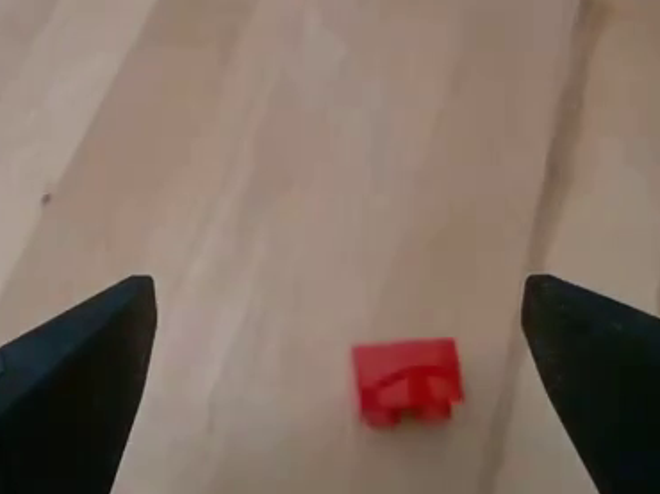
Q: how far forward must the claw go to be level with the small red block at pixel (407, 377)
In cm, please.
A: 6.7 centimeters
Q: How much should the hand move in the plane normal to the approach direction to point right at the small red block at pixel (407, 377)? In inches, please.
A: 1.3 inches right, then 2.5 inches down
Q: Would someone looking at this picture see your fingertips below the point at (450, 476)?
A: no
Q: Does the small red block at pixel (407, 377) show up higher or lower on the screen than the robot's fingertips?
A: lower
